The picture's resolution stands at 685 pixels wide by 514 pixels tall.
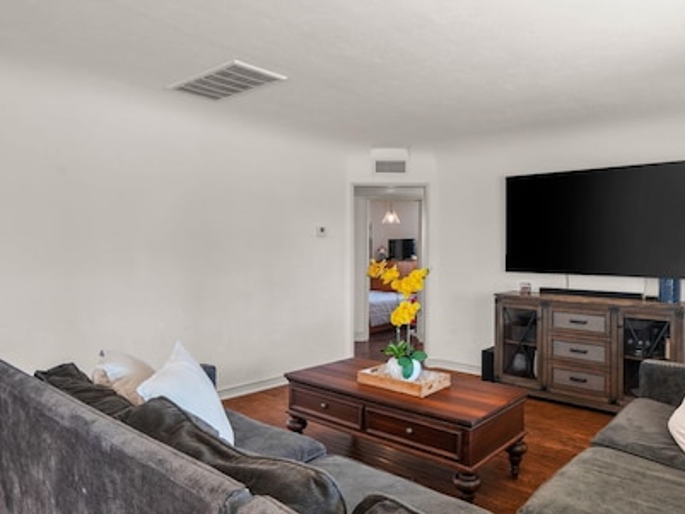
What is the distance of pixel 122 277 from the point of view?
12.5 feet

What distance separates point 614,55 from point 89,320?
12.3ft

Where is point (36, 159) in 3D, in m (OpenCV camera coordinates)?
(-1.99, -0.64, 3.39)

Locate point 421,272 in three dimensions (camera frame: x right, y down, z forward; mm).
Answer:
(444, 84, 2840)

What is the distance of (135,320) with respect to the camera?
12.8 feet

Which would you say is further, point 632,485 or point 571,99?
point 571,99

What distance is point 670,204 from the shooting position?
3.89m

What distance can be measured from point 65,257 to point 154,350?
97cm

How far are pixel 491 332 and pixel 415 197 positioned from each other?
171 centimetres

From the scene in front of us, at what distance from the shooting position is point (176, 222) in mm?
4134

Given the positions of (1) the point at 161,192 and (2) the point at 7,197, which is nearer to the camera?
(2) the point at 7,197

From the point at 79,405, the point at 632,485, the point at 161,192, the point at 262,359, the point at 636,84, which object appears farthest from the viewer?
the point at 262,359

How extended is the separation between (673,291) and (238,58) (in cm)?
354

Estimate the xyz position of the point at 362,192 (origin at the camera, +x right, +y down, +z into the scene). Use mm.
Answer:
(236, -733, 5684)

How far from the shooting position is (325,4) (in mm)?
2258

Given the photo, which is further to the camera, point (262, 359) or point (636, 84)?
point (262, 359)

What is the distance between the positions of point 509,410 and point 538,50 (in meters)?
1.96

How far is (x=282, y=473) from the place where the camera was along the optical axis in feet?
3.56

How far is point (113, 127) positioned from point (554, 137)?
3679mm

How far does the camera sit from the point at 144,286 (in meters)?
3.94

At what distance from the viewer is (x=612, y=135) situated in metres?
4.23

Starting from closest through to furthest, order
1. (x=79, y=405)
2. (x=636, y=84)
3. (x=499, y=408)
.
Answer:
1. (x=79, y=405)
2. (x=499, y=408)
3. (x=636, y=84)

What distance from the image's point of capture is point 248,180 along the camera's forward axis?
4606 millimetres
